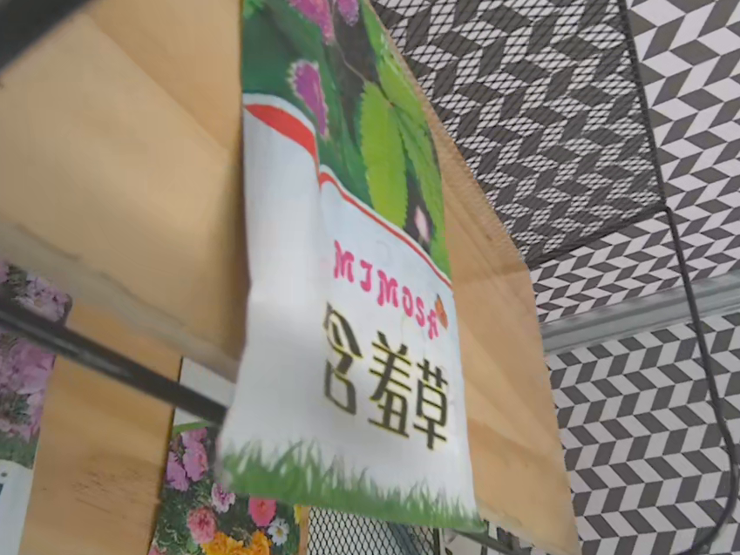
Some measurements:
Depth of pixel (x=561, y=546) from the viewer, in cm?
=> 25 cm
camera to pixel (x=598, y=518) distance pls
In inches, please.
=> 28 in
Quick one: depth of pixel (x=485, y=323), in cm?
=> 24 cm
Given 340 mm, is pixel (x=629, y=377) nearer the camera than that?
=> nope
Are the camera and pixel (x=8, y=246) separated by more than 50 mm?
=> yep
